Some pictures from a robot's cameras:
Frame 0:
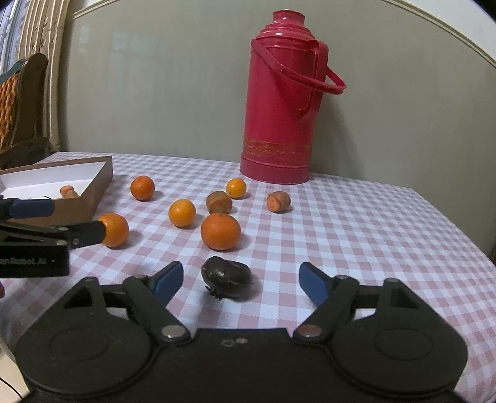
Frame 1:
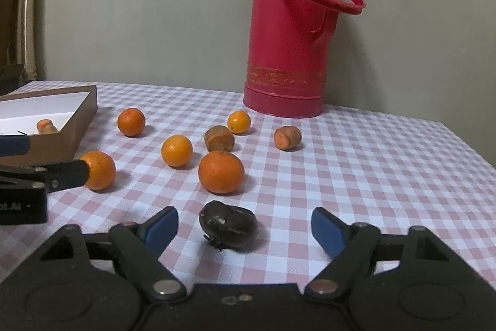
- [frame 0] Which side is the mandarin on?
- Left.
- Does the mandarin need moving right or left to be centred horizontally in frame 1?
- Right.
